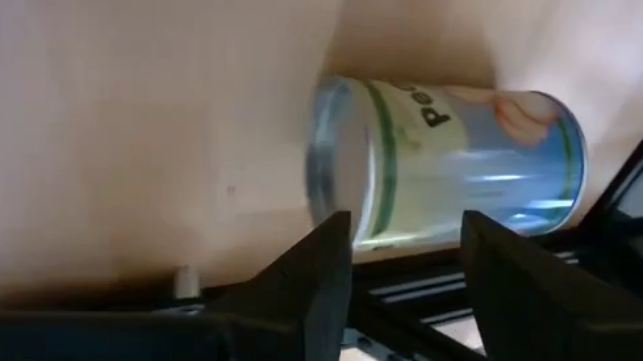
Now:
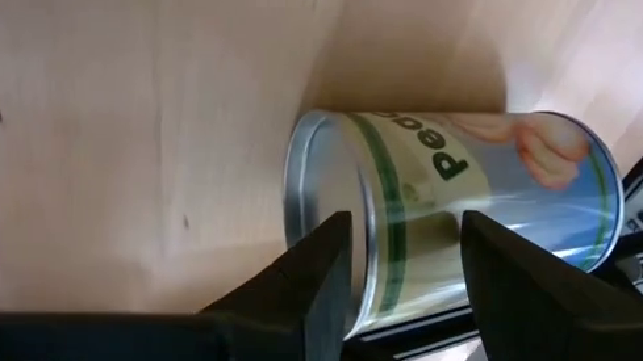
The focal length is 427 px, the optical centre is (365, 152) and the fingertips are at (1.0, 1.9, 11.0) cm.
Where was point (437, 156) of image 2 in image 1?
[424, 110]
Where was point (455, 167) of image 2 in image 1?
[439, 118]
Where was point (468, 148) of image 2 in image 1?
[452, 107]
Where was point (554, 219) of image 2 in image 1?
[524, 174]
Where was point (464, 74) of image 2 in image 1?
[455, 56]
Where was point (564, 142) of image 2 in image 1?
[537, 110]
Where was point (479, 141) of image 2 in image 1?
[462, 102]
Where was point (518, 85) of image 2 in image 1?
[505, 67]
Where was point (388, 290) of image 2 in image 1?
[380, 214]
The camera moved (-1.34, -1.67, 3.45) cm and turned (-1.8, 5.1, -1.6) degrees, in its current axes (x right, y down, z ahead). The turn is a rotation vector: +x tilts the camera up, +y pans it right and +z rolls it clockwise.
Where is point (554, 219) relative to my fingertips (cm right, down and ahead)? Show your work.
Same point in image 1: (524, 174)
Lens distortion: small
With the camera's turn undone = (524, 174) rotated by (1.8, -5.1, 1.6) degrees = (481, 164)
Disparity in x = 481 - 554 = -73 px
Pixels from centre = 481 - 365 = 116 px
Depth = (focal length * move right - pixels from centre * move ahead) / disparity = (427 * (-1.34) - 116 * 3.45) / (-73) = (-572.18 - 400.2) / (-73) = -972.38 / (-73) = 13.3 cm
Right of the camera = (x - centre x) * depth / focal length = (554 - 365) * 13.3 / 427 = 5.9 cm
Down from the camera = (y - centre y) * depth / focal length = (219 - 152) * 13.3 / 427 = 2.1 cm
From the fingertips = (right, down, depth) - fingertips = (5.9, 2.1, 13.3) - (1.0, 1.9, 11.0) = (4.9, 0.2, 2.3) cm
Would the fingertips close on that exact spot? no
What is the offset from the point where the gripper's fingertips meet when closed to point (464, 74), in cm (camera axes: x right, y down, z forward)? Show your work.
Same point in image 1: (455, 56)
Lens distortion: small
With the camera's turn undone = (455, 56) rotated by (1.8, -5.1, 1.6) degrees = (419, 45)
Disparity in x = 419 - 464 = -45 px
Pixels from centre = 419 - 365 = 54 px
Depth = (focal length * move right - pixels from centre * move ahead) / disparity = (427 * (-1.34) - 54 * 3.45) / (-45) = (-572.18 - 186.3) / (-45) = -758.48 / (-45) = 16.9 cm
Right of the camera = (x - centre x) * depth / focal length = (464 - 365) * 16.9 / 427 = 3.9 cm
Down from the camera = (y - centre y) * depth / focal length = (74 - 152) * 16.9 / 427 = -3.1 cm
From the fingertips = (right, down, depth) - fingertips = (3.9, -3.1, 16.9) - (1.0, 1.9, 11.0) = (2.9, -5.0, 5.9) cm
Would the fingertips close on that exact spot? no
